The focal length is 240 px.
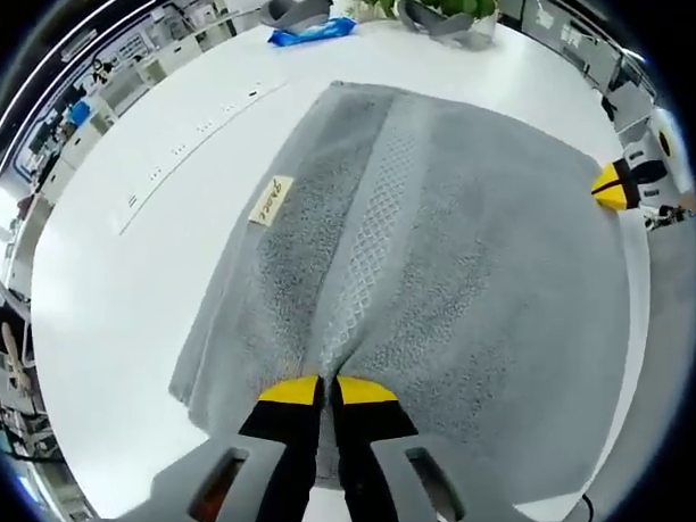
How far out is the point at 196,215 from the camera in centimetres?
17.0

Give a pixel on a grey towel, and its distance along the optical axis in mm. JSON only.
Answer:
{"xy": [414, 253], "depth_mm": 134}

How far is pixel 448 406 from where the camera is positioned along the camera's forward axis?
0.331ft

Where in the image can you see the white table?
(118, 298)

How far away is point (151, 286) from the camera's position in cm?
14.9

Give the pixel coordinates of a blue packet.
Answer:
[312, 33]

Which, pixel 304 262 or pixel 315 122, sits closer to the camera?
pixel 304 262

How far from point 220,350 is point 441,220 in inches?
6.15

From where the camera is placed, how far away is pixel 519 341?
11.0 cm

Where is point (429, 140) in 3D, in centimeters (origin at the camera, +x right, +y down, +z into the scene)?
(6.6, -9.7, 17.0)

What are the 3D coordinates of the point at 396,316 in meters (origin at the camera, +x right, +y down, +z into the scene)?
(0.025, 0.029, 0.122)

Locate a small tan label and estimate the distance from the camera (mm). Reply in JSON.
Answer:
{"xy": [271, 201], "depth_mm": 156}

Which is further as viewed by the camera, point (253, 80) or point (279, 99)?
point (253, 80)

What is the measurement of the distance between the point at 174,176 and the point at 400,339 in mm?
259

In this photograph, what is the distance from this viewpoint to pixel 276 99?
227 mm

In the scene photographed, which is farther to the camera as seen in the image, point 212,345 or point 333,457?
point 212,345

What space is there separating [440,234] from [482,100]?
0.223m

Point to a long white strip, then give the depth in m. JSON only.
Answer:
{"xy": [198, 133], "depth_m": 0.221}

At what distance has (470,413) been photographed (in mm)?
98

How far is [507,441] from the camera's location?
8.7 centimetres

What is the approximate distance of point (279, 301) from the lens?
0.128 m

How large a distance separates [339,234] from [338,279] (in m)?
0.027
